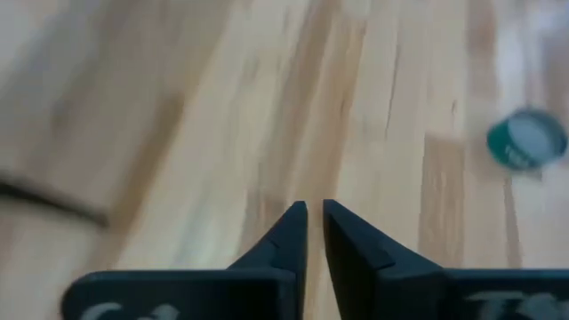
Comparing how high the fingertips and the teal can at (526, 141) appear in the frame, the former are lower.
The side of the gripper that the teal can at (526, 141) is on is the right.
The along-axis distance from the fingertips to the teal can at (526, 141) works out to 19.7 centimetres.
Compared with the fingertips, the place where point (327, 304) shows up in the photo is lower.
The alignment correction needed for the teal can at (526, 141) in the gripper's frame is 24.4 centimetres right and 2.7 centimetres down.
